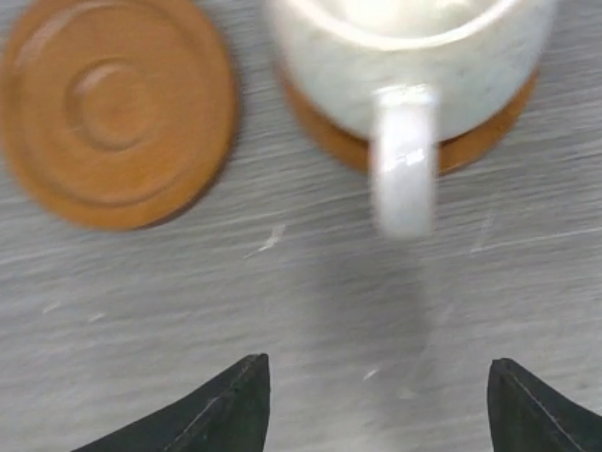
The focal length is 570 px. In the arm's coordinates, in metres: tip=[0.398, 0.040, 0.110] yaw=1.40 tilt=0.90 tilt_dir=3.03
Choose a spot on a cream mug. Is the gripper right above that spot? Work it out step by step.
Cream mug: pixel (407, 42)
Where the gripper would land: (395, 348)
Error right in the image ≈ 0.009 m
Error up in the image ≈ 0.085 m
Image right, in the arm's axes = (cos(yaw), sin(yaw)) = (cos(1.40), sin(1.40)) = (0.170, 0.985)
Image up, in the arm's axes = (-sin(yaw), cos(yaw)) = (-0.985, 0.170)
Move = error right × image right + error up × image up = 0.009 × (0.170, 0.985) + 0.085 × (-0.985, 0.170) = (-0.082, 0.023) m
New position = tip + move = (0.398, 0.040) + (-0.082, 0.023) = (0.316, 0.063) m
Length of the move = √((-0.082)² + 0.023²) = 0.085 m
Lined up (within 0.02 m)? 0.085 ≥ 0.02, so no
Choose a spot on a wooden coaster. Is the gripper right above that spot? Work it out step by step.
Wooden coaster: pixel (119, 98)
Where the gripper would land: (395, 348)
Error right in the image ≈ -0.119 m
Error up in the image ≈ 0.108 m
Image right, in the arm's axes = (cos(yaw), sin(yaw)) = (cos(1.40), sin(1.40)) = (0.170, 0.985)
Image up, in the arm's axes = (-sin(yaw), cos(yaw)) = (-0.985, 0.170)
Move = error right × image right + error up × image up = -0.119 × (0.170, 0.985) + 0.108 × (-0.985, 0.170) = (-0.127, -0.099) m
New position = tip + move = (0.398, 0.040) + (-0.127, -0.099) = (0.271, -0.059) m
Length of the move = √((-0.127)² + (-0.099)²) = 0.161 m
Lined up (within 0.02 m)? 0.161 ≥ 0.02, so no
